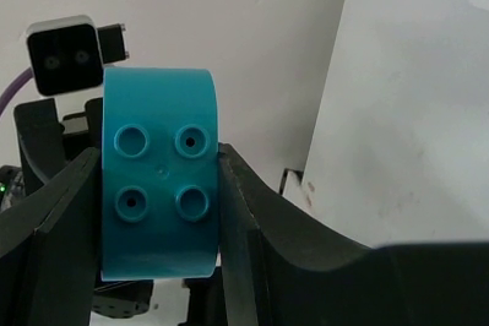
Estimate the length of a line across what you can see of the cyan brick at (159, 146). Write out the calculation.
True span ≈ 5.8 cm
Opposite edges: (159, 69), (159, 278)
Span in the image = 278 - 69 = 209 px
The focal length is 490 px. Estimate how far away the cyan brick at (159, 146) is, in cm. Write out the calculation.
Depth = focal length * true span / span in the image = 490 * 5.8 / 209 = 13.6 cm
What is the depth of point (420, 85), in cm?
40.3
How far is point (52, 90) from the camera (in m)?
0.292
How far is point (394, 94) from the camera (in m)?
0.449
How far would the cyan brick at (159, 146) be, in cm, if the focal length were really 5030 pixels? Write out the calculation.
Depth = focal length * true span / span in the image = 5030 * 5.8 / 209 = 139.6 cm
